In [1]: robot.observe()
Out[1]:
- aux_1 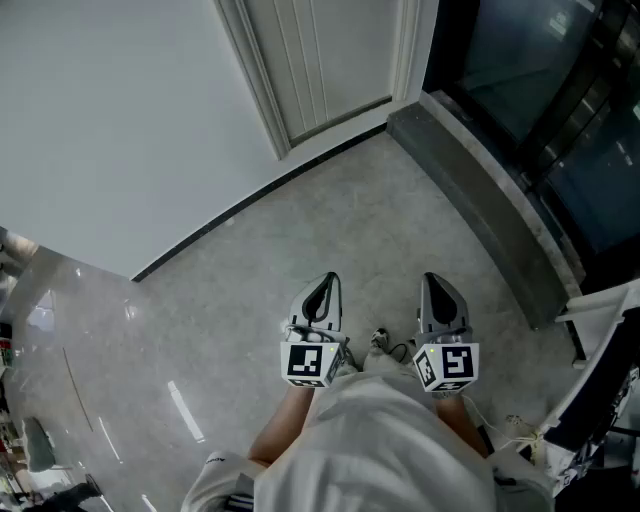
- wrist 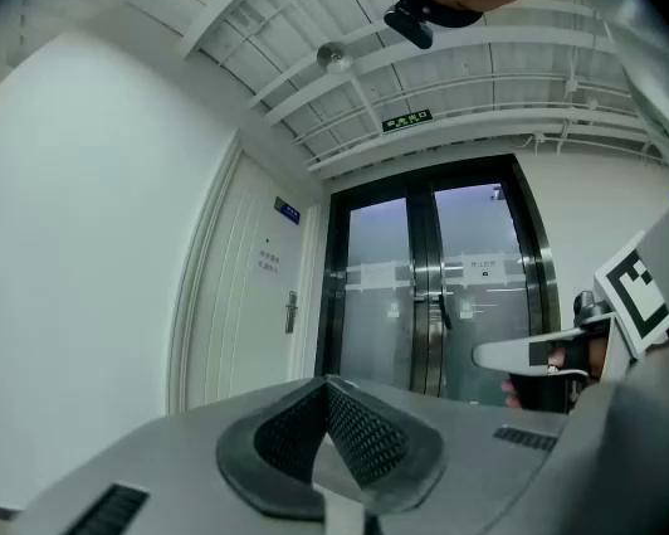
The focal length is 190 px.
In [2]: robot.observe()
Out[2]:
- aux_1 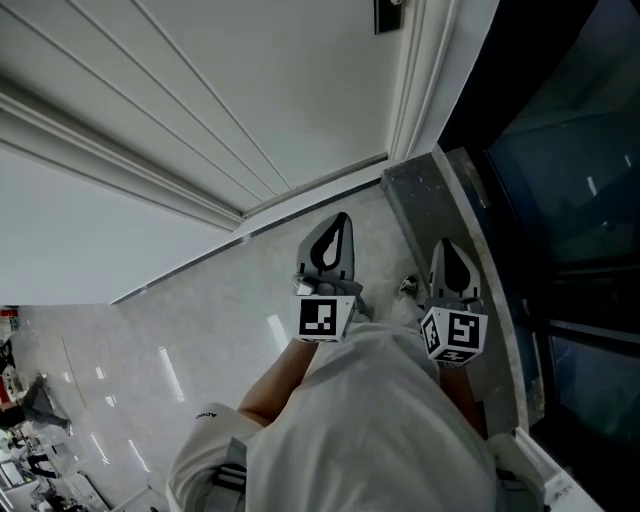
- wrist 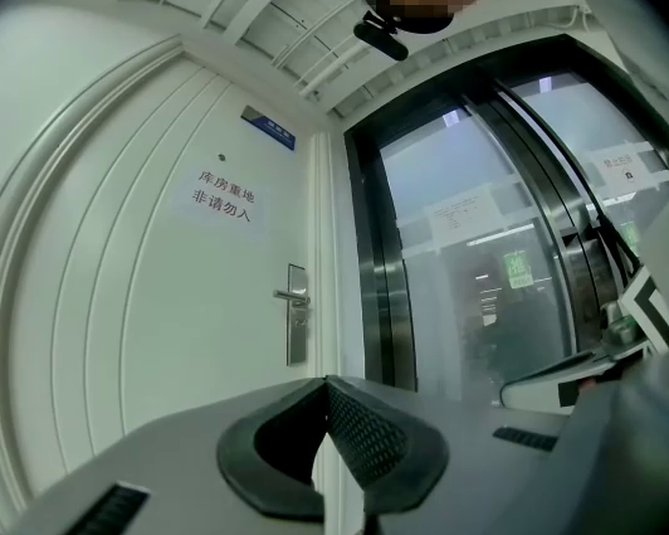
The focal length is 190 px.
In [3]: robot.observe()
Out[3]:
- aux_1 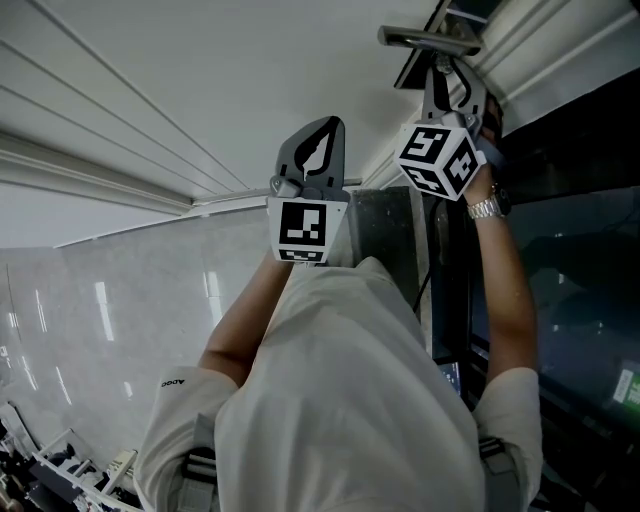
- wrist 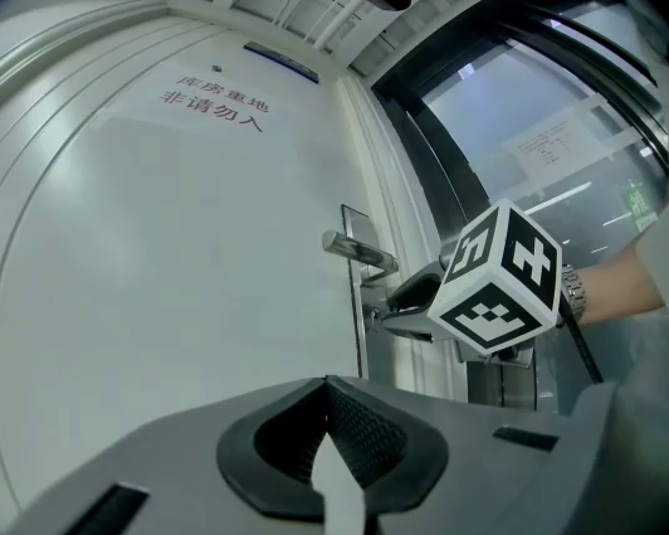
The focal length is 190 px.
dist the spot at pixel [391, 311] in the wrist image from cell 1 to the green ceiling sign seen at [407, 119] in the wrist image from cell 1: 1.4 m.
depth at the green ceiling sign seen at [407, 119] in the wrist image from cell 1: 1.0 m.
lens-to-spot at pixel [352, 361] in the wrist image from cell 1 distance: 1.6 m.
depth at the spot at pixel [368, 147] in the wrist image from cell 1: 1.5 m.
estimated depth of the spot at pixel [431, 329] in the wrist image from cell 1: 1.3 m.
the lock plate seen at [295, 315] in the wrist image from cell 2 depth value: 0.6 m.
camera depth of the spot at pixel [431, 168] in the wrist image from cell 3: 0.7 m.
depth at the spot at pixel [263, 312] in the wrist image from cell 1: 1.2 m.
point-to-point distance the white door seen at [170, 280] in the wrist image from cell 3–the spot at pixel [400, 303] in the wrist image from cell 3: 0.3 m.
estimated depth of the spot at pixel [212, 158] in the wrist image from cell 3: 0.2 m.
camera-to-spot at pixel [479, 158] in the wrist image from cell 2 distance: 0.8 m.
